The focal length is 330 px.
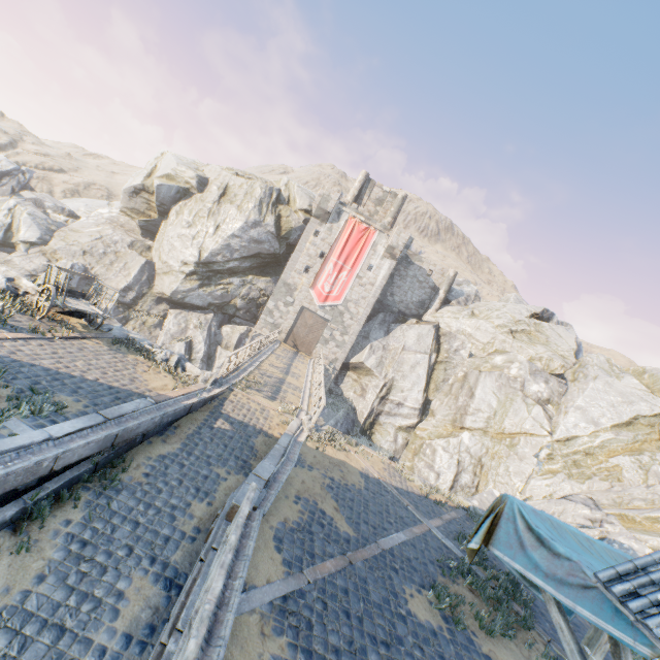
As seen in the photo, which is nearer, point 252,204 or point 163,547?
point 163,547

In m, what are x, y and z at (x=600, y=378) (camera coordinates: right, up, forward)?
(19.35, -3.50, 23.59)

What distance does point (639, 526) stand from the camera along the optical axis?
1541 centimetres

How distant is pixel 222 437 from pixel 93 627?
18.2ft

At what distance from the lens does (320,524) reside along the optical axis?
317 inches

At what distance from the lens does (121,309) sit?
28781 mm

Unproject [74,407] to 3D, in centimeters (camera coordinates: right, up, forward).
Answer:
(-586, -179, 757)

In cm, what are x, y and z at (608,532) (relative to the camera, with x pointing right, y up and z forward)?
(1265, -919, 1496)

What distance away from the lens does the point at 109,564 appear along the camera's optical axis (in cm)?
606

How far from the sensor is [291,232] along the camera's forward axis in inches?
1291

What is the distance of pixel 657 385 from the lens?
22.9 meters

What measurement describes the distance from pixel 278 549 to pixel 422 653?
3126mm

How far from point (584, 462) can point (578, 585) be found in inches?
816

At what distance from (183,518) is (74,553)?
6.69 feet

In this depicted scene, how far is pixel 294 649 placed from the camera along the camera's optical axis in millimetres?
4898

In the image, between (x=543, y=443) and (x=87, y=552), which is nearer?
(x=87, y=552)

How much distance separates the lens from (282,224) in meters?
33.1

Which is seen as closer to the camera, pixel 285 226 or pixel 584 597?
pixel 584 597

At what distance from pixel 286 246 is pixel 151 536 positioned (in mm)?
28749

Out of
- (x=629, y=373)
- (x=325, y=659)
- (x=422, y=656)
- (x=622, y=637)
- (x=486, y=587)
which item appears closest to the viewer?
(x=622, y=637)

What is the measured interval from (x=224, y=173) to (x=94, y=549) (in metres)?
35.3

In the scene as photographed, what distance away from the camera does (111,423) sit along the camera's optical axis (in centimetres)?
763

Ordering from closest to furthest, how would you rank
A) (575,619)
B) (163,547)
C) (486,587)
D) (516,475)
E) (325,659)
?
(325,659), (163,547), (486,587), (575,619), (516,475)
